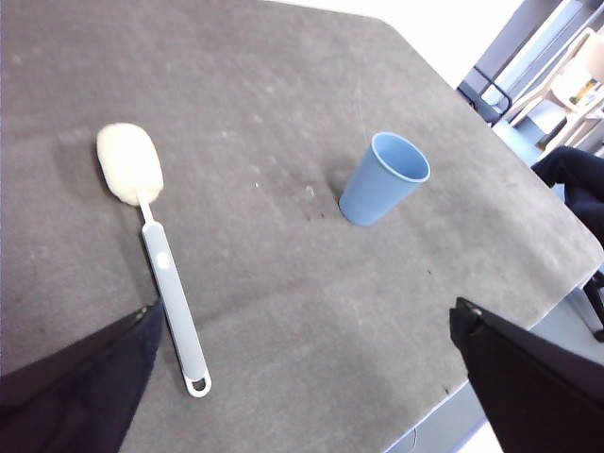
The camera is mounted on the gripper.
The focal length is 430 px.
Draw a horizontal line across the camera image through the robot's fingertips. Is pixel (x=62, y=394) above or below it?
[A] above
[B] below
[B] below
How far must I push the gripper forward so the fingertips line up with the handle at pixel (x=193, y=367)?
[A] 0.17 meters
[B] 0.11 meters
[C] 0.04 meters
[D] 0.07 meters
[A] 0.17 meters
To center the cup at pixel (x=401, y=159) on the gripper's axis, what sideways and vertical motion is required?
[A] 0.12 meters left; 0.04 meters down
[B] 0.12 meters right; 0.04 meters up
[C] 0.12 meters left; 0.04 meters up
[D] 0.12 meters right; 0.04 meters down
[D] 0.12 meters right; 0.04 meters down
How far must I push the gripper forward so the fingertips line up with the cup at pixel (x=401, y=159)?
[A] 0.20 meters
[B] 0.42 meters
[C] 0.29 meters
[B] 0.42 meters
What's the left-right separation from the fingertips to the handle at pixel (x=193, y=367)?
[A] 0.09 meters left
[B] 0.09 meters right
[A] 0.09 meters left
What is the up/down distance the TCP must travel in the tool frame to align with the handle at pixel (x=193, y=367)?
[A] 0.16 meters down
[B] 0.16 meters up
[A] 0.16 meters down
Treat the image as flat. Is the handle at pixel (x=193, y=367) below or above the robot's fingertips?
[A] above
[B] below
[B] below
